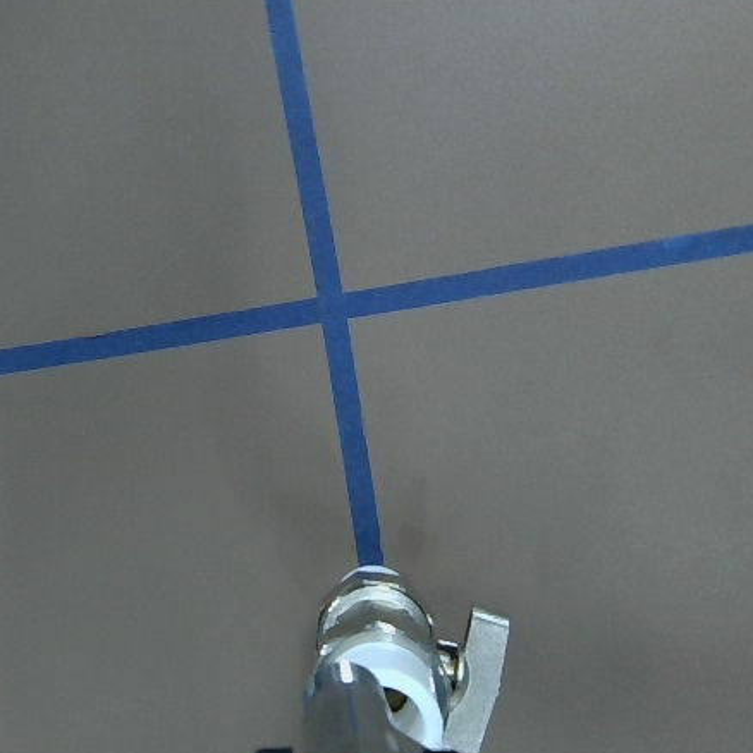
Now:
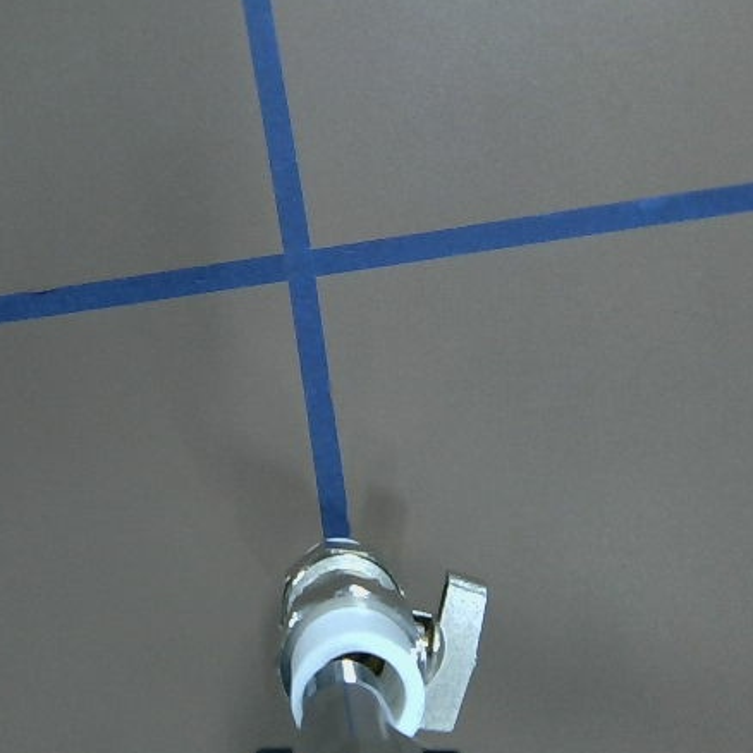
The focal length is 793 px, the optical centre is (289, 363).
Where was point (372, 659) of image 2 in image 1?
[393, 693]
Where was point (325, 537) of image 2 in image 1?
[359, 564]
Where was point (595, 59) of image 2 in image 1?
[618, 103]
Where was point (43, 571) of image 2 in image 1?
[100, 594]
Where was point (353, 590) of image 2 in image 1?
[380, 625]
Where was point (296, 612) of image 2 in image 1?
[327, 644]
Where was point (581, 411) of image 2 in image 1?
[608, 446]
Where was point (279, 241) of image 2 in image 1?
[312, 286]
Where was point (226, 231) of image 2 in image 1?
[262, 277]
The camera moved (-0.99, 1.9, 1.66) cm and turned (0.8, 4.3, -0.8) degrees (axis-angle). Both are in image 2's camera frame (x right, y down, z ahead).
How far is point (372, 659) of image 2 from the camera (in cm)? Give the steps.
Same point in image 1: (393, 693)
Lens distortion: small
With the camera's turn undone = (393, 693) rotated by (-0.8, -4.3, 0.8) degrees = (329, 705)
Shift in y = 705 − 659 = 46 px
Pixels from centre = 705 − 363 = 342 px
Depth = (focal length × move down − pixels from centre × move ahead) / shift = (793 × 1.9 − 342 × 1.66) / 46 = (1506.7 − 567.72) / 46 = 938.98 / 46 = 20.4 cm
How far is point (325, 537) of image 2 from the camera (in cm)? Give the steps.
Same point in image 1: (359, 564)
Lens distortion: small
With the camera's turn undone = (359, 564) rotated by (-0.8, -4.3, 0.8) degrees = (297, 576)
Shift in y = 576 − 537 = 39 px
Pixels from centre = 576 − 363 = 213 px
Depth = (focal length × move down − pixels from centre × move ahead) / shift = (793 × 1.9 − 213 × 1.66) / 39 = (1506.7 − 353.58) / 39 = 1153.12 / 39 = 29.6 cm
